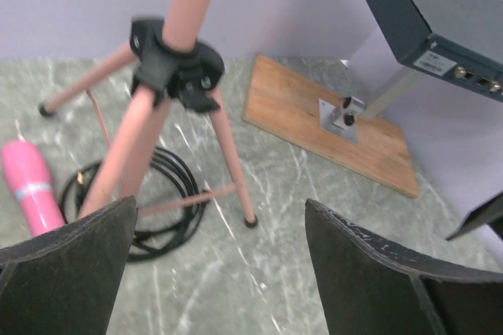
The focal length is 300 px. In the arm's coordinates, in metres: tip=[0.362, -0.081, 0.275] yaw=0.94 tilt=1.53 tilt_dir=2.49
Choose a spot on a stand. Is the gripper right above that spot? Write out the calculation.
Stand: pixel (179, 71)
Going straight down, the gripper lands at: (138, 309)
Gap right in the picture ≈ -0.032 m, ignoring height (the point only appears right of the landing spot because of the viewpoint)
Gap up in the picture ≈ 0.073 m
Picture right, in the arm's axes = (cos(yaw), sin(yaw)) = (cos(0.94), sin(0.94)) = (0.590, 0.808)
Picture up, in the arm's axes = (-sin(yaw), cos(yaw)) = (-0.808, 0.590)
Move = gap right × picture right + gap up × picture up = -0.032 × (0.590, 0.808) + 0.073 × (-0.808, 0.590) = (-0.078, 0.017) m
New position = tip + move = (0.362, -0.081) + (-0.078, 0.017) = (0.284, -0.064) m
Distance to move = √((-0.078)² + 0.017²) = 0.080 m
Lined up (within 0.02 m)? 0.080 ≥ 0.02, so no
